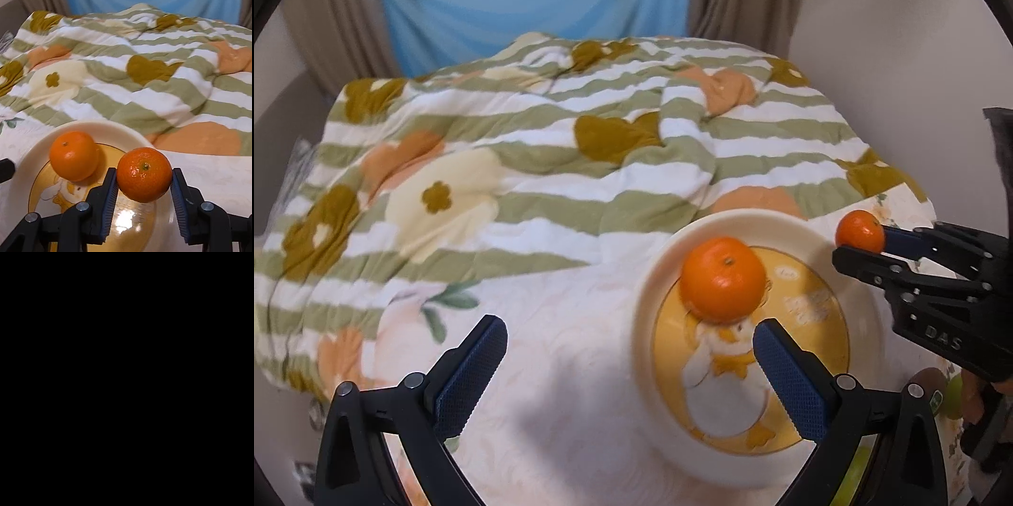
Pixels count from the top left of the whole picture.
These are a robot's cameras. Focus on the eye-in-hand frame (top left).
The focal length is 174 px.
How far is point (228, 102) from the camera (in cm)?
48.8
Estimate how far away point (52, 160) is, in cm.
17.3
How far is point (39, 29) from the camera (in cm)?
73.5
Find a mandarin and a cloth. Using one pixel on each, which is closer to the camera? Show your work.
Mandarin: at (144, 174), depth ≈ 10.3 cm
Cloth: at (250, 180), depth ≈ 18.1 cm
Comparison: 10.3 < 18.1
Closer: mandarin
